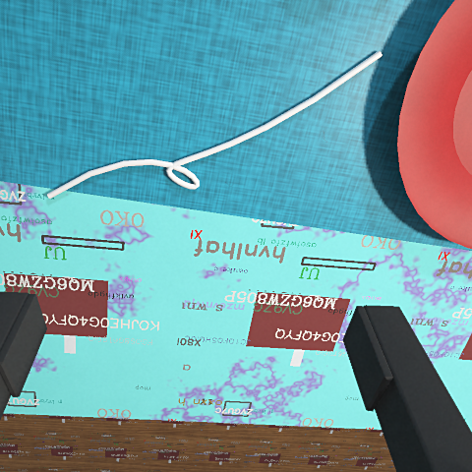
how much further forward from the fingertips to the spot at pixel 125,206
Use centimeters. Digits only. 14.1
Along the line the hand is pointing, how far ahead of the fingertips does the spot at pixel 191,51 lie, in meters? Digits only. 0.164
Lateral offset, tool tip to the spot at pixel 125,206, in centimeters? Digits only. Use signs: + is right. -4.9
